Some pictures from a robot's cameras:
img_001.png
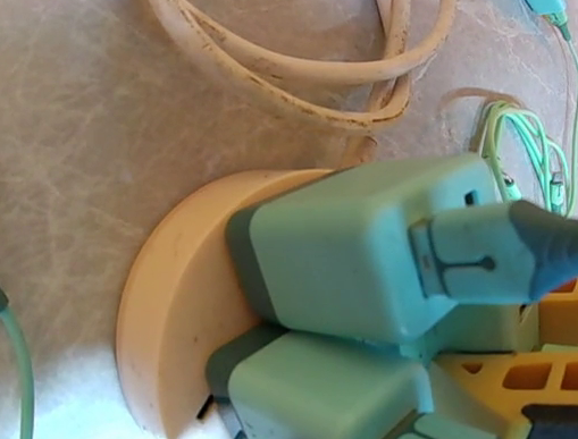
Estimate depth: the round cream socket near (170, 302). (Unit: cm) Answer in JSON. {"estimate_cm": 10.1}
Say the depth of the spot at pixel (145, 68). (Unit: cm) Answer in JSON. {"estimate_cm": 12.1}
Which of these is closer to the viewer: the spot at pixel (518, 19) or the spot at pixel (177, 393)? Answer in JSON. {"estimate": "spot at pixel (177, 393)"}
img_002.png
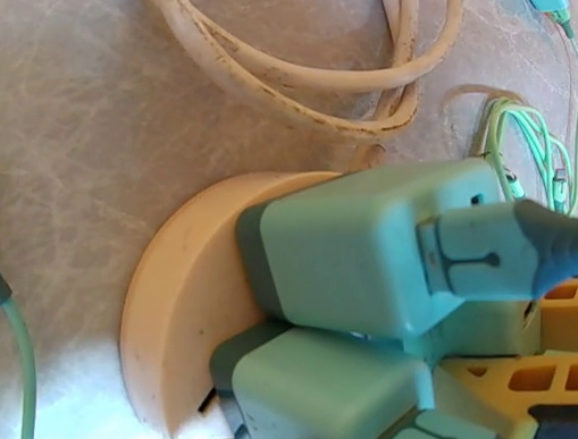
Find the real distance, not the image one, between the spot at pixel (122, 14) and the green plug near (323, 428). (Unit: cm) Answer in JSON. {"estimate_cm": 11.2}
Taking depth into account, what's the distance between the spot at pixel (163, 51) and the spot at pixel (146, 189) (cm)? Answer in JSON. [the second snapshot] {"estimate_cm": 3.8}
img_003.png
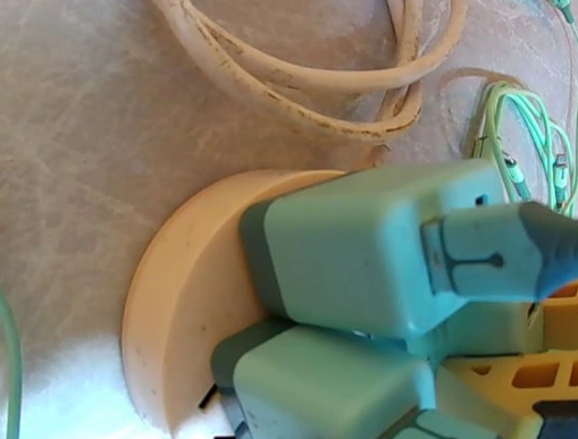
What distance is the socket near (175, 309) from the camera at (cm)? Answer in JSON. {"estimate_cm": 10.1}
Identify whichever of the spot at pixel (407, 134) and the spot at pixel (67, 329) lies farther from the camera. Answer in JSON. {"estimate": "spot at pixel (407, 134)"}
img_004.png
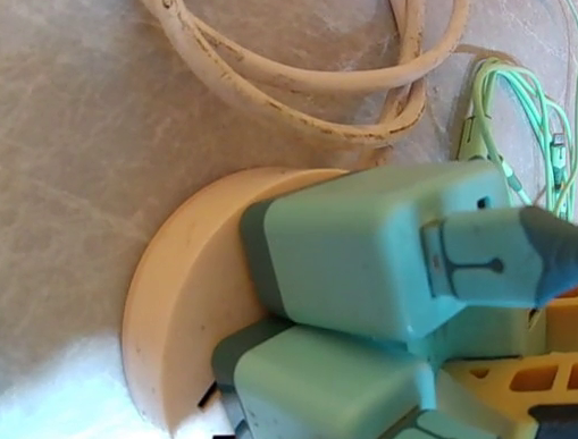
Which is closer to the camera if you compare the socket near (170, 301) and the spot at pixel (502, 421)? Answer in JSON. {"estimate": "spot at pixel (502, 421)"}
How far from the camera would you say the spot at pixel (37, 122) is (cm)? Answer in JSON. {"estimate_cm": 10.4}
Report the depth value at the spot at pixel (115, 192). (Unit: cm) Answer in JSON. {"estimate_cm": 11.8}
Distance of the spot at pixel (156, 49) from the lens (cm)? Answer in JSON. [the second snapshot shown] {"estimate_cm": 12.3}
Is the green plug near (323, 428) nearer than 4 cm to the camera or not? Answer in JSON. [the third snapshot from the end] {"estimate": false}
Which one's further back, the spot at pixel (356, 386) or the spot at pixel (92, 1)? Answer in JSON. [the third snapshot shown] {"estimate": "spot at pixel (92, 1)"}
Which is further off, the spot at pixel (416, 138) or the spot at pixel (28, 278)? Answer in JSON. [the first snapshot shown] {"estimate": "spot at pixel (416, 138)"}
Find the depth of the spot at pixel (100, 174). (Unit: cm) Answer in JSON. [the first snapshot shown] {"estimate_cm": 11.6}
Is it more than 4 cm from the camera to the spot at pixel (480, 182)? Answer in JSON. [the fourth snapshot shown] {"estimate": true}
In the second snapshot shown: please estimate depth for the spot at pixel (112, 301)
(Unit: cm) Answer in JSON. {"estimate_cm": 12.0}
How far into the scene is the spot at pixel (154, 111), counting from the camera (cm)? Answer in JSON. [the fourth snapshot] {"estimate_cm": 12.3}
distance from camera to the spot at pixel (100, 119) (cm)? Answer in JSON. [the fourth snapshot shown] {"estimate_cm": 11.4}
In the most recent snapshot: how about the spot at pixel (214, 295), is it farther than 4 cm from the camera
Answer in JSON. {"estimate": true}
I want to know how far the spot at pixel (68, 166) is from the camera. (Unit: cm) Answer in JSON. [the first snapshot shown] {"estimate_cm": 11.0}
